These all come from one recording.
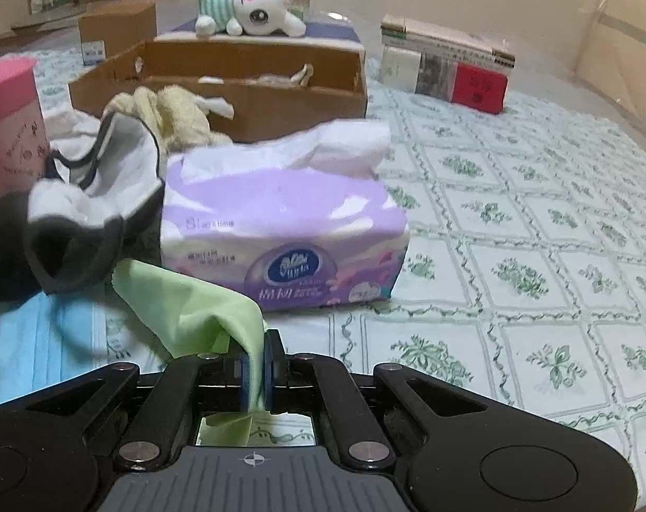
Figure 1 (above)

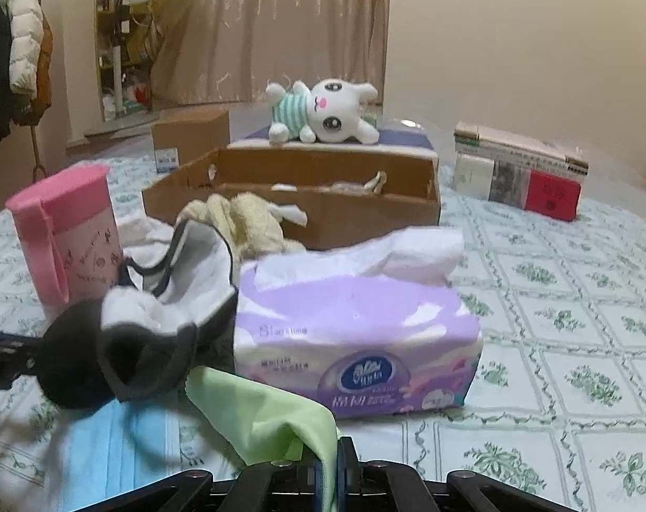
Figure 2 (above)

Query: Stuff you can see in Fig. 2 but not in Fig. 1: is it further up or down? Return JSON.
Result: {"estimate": "up"}
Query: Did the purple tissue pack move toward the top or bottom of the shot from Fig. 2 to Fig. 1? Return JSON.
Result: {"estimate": "top"}
